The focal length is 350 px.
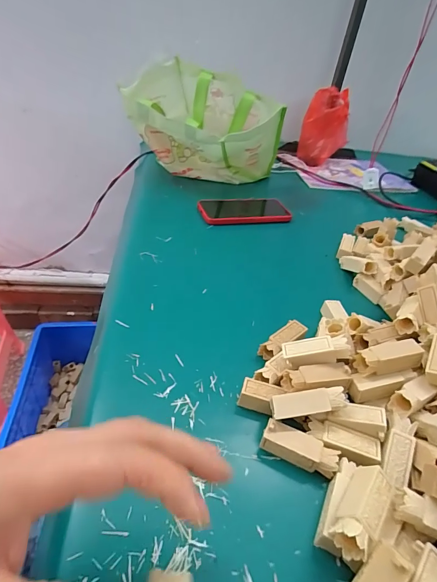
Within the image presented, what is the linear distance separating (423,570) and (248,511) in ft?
0.368

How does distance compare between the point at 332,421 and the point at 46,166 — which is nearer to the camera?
the point at 332,421

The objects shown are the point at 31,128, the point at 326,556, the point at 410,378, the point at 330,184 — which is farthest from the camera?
the point at 31,128

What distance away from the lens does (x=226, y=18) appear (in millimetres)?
530

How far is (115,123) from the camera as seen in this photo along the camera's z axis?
87.3 cm

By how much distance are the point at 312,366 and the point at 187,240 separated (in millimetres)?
296

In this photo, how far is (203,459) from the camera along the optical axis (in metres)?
0.162

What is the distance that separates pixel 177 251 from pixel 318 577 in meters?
0.400

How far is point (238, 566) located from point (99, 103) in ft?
2.991

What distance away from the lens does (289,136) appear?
1123 mm

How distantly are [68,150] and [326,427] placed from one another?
1012 mm

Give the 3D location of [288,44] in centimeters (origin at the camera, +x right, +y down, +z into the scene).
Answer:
(14.5, -51.1, 72.0)

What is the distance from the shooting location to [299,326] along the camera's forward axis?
15.42 inches

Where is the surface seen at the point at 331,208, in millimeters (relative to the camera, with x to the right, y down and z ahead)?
(237, -173, 723)

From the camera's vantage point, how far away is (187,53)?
63.4 cm

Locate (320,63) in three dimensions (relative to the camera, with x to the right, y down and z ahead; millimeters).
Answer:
(246, -552, 840)

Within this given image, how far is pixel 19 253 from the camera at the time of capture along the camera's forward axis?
119.5 centimetres

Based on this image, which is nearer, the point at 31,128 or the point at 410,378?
the point at 410,378

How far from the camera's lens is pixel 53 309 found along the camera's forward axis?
1.358 metres

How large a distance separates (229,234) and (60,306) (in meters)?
1.011

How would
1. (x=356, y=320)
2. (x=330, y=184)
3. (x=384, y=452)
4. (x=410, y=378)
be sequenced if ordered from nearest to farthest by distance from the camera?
(x=384, y=452) → (x=410, y=378) → (x=356, y=320) → (x=330, y=184)

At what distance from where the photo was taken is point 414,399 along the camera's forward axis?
0.297m

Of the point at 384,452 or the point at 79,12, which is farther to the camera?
the point at 79,12
